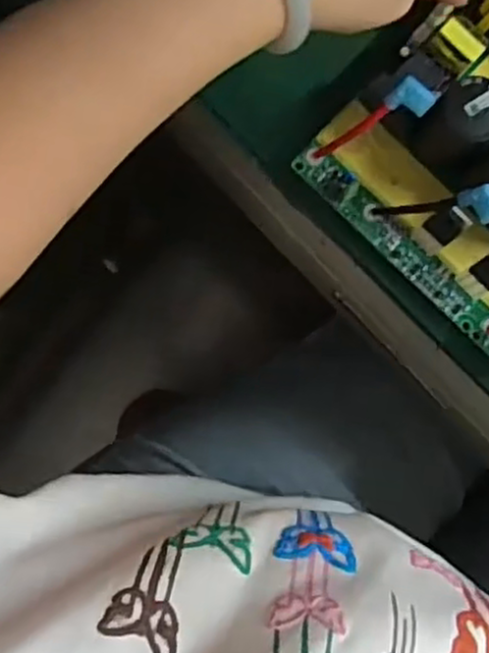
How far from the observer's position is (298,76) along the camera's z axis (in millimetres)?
347

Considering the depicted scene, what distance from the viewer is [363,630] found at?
229 mm

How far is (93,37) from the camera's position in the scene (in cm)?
26.1

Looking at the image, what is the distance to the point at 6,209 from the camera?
0.905 feet

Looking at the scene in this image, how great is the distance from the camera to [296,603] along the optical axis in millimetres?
235

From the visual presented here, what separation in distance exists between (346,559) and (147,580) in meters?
0.077

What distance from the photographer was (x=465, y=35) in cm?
33.6

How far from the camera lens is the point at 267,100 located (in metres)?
0.351

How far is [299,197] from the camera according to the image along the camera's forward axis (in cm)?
36.9

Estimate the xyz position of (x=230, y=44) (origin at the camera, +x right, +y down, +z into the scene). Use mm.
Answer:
(-5, -105, 272)

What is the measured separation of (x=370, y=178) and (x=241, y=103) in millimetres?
73

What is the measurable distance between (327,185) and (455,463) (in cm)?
29.5

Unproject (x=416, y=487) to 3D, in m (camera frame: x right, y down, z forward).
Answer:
(0.127, 0.118, 0.529)

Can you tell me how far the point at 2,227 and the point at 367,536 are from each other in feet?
0.598

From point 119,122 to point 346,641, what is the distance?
7.71 inches

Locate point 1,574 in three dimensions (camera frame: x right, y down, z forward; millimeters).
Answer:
(-71, 73, 222)

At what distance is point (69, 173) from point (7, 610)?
0.508 ft

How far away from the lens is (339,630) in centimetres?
22.5
